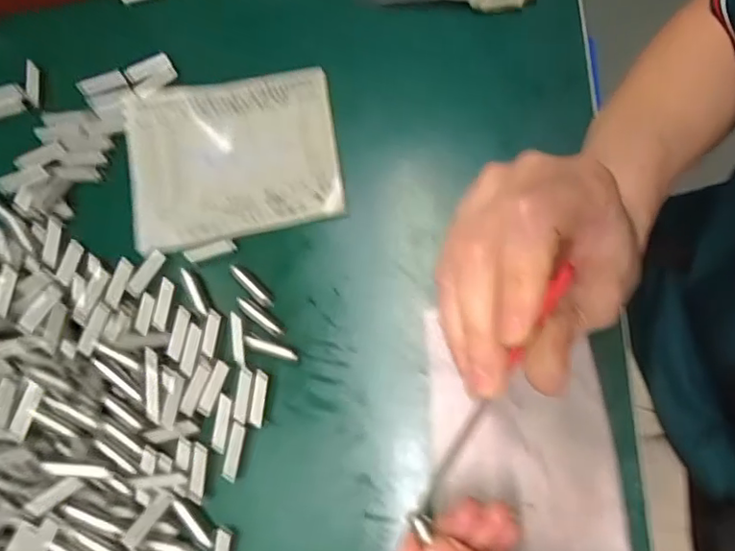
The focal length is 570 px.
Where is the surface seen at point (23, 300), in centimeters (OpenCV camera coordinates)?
(-16.5, 1.0, 33.0)

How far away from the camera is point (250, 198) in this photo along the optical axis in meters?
0.33

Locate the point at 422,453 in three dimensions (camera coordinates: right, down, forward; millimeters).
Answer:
(29, 84, 282)

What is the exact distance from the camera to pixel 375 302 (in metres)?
0.30

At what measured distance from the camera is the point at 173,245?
12.91 inches

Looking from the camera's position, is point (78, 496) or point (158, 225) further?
point (158, 225)

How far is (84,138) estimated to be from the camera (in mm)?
345

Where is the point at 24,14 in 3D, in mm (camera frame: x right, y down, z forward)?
(-194, -154, 373)

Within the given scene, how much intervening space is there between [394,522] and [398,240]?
0.446 feet

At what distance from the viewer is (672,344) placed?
0.37m

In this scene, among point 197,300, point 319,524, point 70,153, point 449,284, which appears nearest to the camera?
point 449,284

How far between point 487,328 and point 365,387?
0.13m

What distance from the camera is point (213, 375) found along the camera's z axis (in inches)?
11.97

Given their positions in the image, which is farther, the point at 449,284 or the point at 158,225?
the point at 158,225

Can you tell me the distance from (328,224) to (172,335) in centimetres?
9.3

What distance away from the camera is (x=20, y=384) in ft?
1.02

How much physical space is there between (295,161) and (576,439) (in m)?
0.20

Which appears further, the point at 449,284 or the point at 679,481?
the point at 679,481

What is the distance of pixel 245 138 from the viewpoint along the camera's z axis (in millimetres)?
335

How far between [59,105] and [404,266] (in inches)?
8.35

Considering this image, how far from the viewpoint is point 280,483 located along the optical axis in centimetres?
29.0

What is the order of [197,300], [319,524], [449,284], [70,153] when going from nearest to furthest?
[449,284], [319,524], [197,300], [70,153]

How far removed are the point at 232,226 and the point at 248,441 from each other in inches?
4.28
